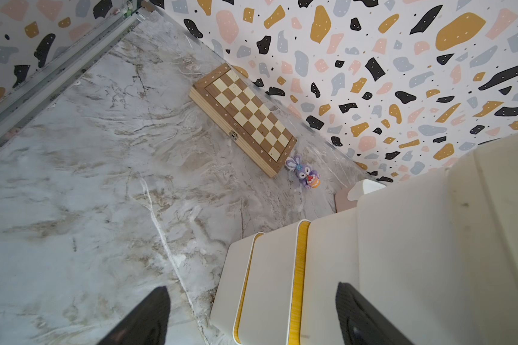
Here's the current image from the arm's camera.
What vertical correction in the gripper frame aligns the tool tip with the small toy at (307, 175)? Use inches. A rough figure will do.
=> 5 in down
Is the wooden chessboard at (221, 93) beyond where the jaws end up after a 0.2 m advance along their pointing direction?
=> yes
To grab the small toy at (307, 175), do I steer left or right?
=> right
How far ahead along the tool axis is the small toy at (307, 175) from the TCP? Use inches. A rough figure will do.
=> 15 in
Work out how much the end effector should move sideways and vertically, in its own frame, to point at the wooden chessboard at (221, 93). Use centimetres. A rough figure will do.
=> 7 cm to the left and 5 cm up
